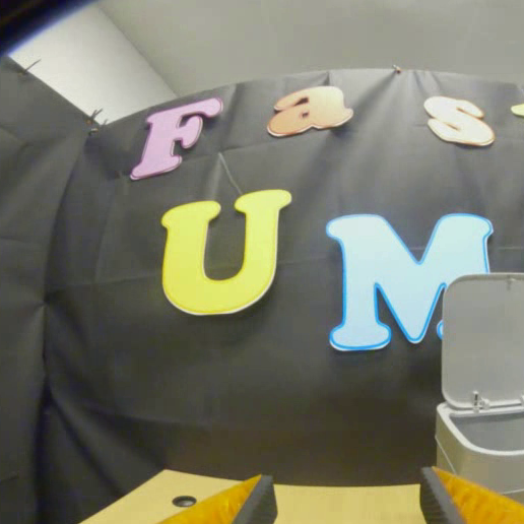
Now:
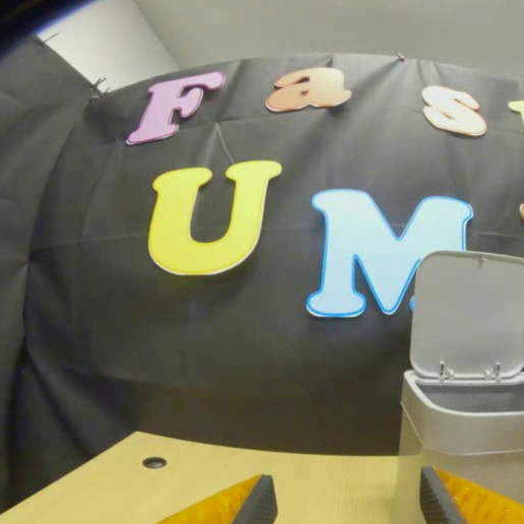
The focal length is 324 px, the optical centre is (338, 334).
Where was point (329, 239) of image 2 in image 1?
[347, 268]
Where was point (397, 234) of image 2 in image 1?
[417, 257]
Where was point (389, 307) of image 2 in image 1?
[415, 335]
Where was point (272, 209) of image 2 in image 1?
[286, 241]
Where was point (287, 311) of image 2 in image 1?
[311, 346]
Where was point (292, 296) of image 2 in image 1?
[315, 330]
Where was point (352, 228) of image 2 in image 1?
[370, 255]
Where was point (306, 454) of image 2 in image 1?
[339, 487]
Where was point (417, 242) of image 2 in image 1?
[439, 264]
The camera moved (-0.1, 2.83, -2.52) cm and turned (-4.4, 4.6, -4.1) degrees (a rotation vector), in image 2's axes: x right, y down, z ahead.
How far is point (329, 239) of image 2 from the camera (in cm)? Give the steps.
Same point in image 1: (347, 268)
Lens distortion: too large to triangulate
Depth ≈ 75.9 cm
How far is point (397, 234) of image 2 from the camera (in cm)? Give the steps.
Same point in image 1: (417, 257)
Lens distortion: too large to triangulate
Depth ≈ 79.5 cm
